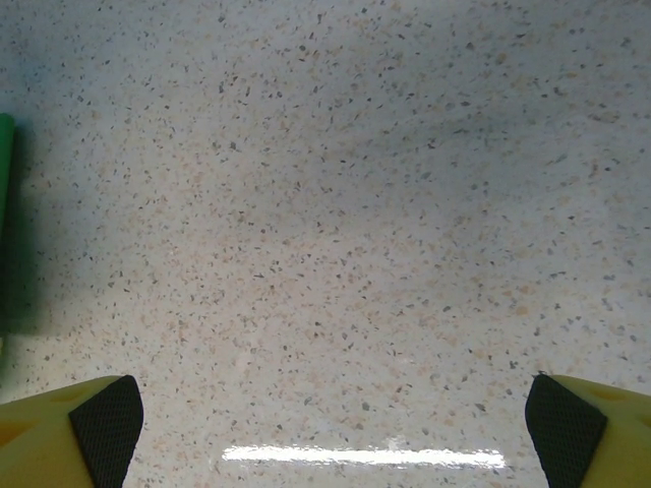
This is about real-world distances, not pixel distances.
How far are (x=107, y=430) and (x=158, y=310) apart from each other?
148 millimetres

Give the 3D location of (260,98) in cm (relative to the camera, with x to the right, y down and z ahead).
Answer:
(-3.3, -7.6, 20.1)

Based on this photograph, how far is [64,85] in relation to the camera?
0.242 metres

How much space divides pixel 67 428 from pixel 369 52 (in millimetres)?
179

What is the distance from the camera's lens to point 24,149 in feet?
0.830

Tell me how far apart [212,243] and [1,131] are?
0.516ft

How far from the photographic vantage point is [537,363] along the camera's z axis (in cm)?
16.3

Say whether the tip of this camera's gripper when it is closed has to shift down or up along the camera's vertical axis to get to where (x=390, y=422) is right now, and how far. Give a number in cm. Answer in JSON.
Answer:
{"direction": "down", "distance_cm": 4.5}

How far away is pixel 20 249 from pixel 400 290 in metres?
0.244

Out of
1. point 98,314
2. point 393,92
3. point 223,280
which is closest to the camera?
point 393,92

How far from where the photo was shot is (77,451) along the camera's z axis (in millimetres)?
73

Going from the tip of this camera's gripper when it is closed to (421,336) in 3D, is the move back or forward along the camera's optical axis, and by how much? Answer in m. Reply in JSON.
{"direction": "forward", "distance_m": 0.084}

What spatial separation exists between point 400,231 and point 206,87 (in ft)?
0.419

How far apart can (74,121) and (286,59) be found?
0.463 feet

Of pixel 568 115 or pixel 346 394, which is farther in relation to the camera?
pixel 346 394

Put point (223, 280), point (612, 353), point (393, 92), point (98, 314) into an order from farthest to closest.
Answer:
point (98, 314) → point (223, 280) → point (393, 92) → point (612, 353)

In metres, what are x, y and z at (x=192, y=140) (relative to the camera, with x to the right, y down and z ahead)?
(-0.072, -0.058, 0.213)

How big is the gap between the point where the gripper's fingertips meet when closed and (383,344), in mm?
93

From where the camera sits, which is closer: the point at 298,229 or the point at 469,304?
the point at 469,304

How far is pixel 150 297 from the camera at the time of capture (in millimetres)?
223

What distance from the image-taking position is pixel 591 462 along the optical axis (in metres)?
0.072

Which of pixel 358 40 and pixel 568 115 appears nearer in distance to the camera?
pixel 568 115

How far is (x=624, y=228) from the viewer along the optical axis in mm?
153

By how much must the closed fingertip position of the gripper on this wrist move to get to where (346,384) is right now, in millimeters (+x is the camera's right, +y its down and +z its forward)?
(8, 30, 95)

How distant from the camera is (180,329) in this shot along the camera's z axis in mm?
217

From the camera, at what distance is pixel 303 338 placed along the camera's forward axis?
0.638 feet

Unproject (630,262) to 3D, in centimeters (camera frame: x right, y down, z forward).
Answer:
(11.7, 0.6, 15.2)
